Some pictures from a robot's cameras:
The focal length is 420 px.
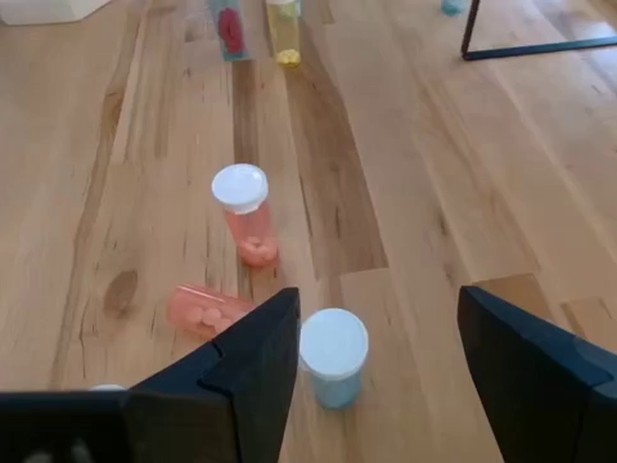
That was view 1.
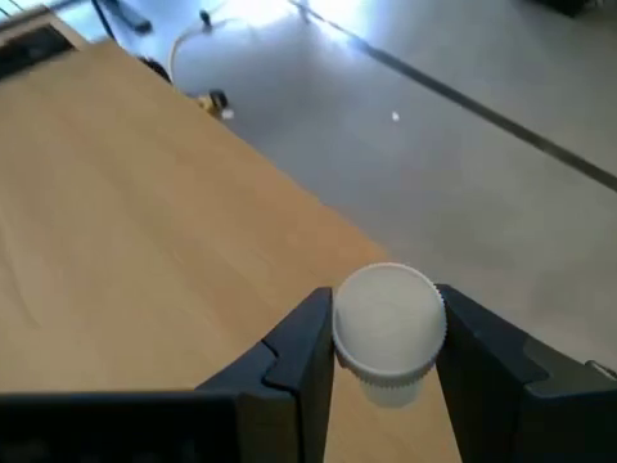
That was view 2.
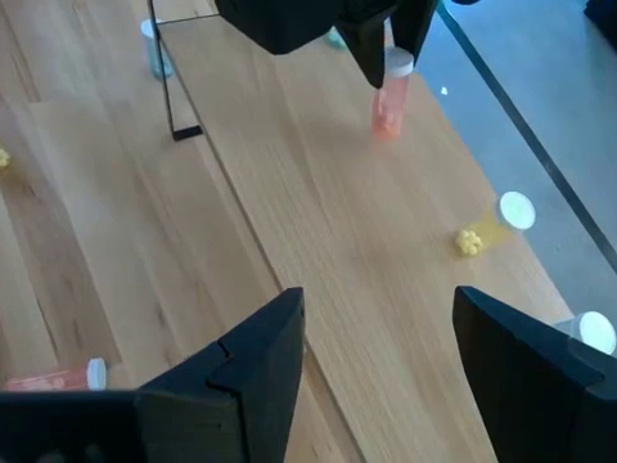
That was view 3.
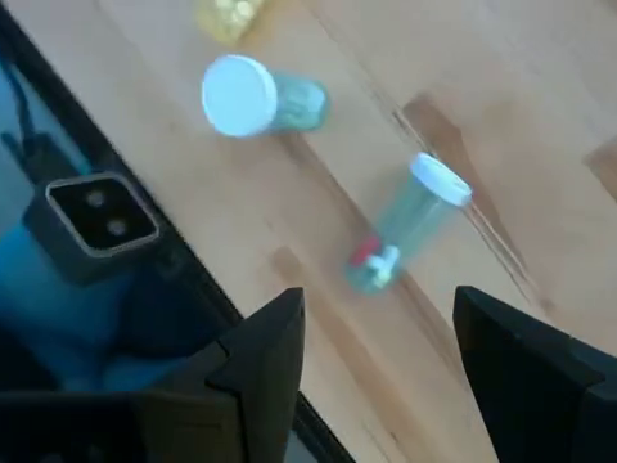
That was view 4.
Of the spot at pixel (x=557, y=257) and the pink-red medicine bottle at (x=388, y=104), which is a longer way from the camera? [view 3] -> the spot at pixel (x=557, y=257)
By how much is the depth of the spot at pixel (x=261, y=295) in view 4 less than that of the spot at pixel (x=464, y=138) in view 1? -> 7.1 centimetres
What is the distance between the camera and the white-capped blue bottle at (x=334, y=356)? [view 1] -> 15.0 centimetres
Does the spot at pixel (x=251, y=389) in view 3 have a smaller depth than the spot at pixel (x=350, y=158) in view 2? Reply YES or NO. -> YES
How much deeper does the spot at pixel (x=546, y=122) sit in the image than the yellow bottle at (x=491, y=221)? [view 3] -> 157.7 centimetres
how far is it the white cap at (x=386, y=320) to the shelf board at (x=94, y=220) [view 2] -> 20.9 centimetres
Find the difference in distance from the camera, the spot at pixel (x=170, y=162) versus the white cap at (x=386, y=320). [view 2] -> 17.8 centimetres
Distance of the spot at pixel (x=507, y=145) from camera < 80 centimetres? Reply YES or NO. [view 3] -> NO
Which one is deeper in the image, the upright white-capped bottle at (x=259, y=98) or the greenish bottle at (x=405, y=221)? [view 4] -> the greenish bottle
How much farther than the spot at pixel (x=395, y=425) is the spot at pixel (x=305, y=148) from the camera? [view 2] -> 153.7 centimetres
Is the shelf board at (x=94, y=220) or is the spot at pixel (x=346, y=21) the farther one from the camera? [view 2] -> the spot at pixel (x=346, y=21)
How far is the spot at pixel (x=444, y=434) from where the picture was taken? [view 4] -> 20.6 centimetres
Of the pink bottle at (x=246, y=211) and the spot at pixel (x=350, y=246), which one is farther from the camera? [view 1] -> the spot at pixel (x=350, y=246)
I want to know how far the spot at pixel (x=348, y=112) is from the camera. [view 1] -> 32.6 centimetres
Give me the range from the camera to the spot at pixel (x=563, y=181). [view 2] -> 150.5 centimetres
